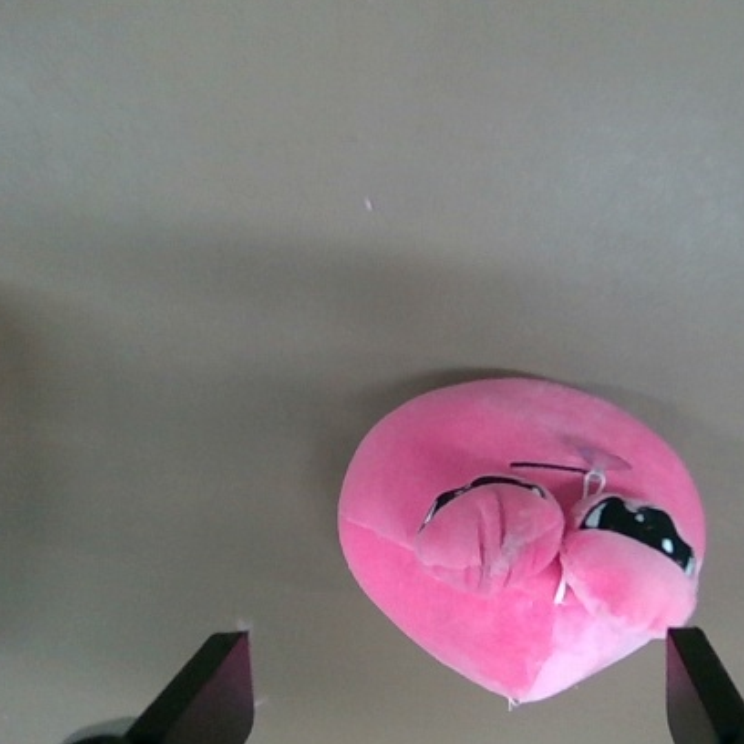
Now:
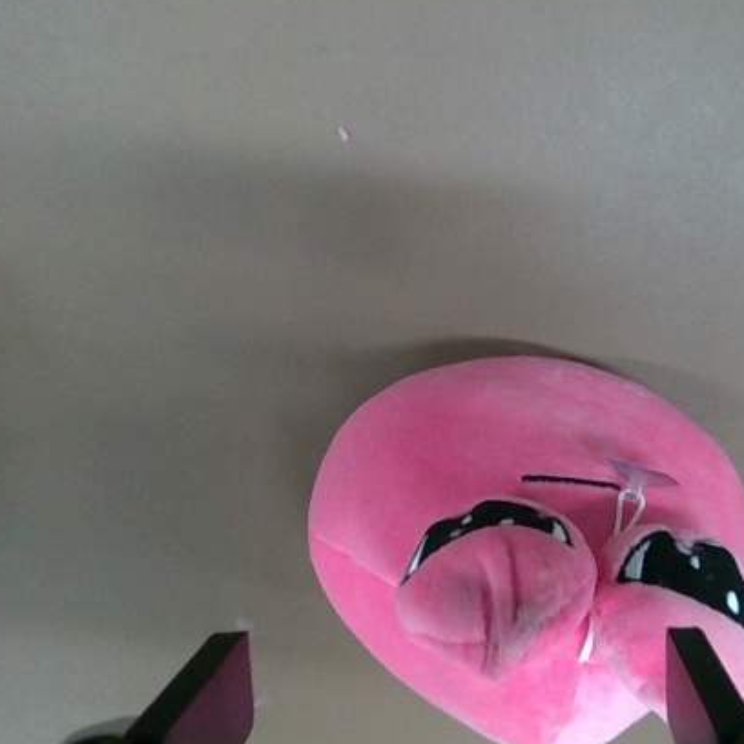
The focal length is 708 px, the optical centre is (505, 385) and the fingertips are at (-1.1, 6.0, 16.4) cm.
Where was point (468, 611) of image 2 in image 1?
[468, 543]
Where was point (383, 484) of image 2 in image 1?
[401, 471]
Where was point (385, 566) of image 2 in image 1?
[404, 533]
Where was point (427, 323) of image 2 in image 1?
[434, 356]
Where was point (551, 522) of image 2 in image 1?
[531, 486]
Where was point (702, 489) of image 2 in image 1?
[655, 479]
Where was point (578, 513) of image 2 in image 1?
[554, 488]
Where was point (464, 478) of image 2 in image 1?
[465, 465]
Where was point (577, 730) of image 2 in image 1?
[555, 664]
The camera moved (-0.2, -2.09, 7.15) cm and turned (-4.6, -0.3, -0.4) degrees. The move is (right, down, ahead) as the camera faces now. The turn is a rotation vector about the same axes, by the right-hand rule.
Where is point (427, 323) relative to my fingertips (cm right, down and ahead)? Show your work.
Same point in image 1: (434, 356)
Lens distortion: small
Without the rotation = (434, 356) rotated by (4.6, 0.3, 0.4) degrees = (438, 298)
Disparity in y = 298 - 323 = -25 px
Pixels from centre = 298 - 385 = -87 px
Depth = (focal length · move down - pixels from centre · move ahead) / disparity = (708 · (-2.09) - (-87) · 7.15) / (-25) = (-1479.72 - (-622.05)) / (-25) = -857.67 / (-25) = 34.3 cm
Right of the camera = (x - centre x) · depth / focal length = (427 - 505) · 34.3 / 708 = -3.8 cm
Down from the camera = (y - centre y) · depth / focal length = (323 - 385) · 34.3 / 708 = -3.0 cm
Offset = (right, down, depth) - fingertips = (-3.8, -3.0, 34.3) - (-1.1, 6.0, 16.4) = (-2.7, -9.0, 17.9) cm
Between the fingers? no
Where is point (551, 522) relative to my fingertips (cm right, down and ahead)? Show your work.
Same point in image 1: (531, 486)
Lens distortion: small
Without the rotation = (531, 486) rotated by (4.6, 0.3, 0.4) degrees = (534, 429)
Disparity in y = 429 - 522 = -93 px
Pixels from centre = 429 - 385 = 44 px
Depth = (focal length · move down - pixels from centre · move ahead) / disparity = (708 · (-2.09) - 44 · 7.15) / (-93) = (-1479.72 - 314.6) / (-93) = -1794.32 / (-93) = 19.3 cm
Right of the camera = (x - centre x) · depth / focal length = (551 - 505) · 19.3 / 708 = 1.3 cm
Down from the camera = (y - centre y) · depth / focal length = (522 - 385) · 19.3 / 708 = 3.7 cm
Offset = (right, down, depth) - fingertips = (1.3, 3.7, 19.3) - (-1.1, 6.0, 16.4) = (2.4, -2.3, 2.9) cm
Between the fingers? no
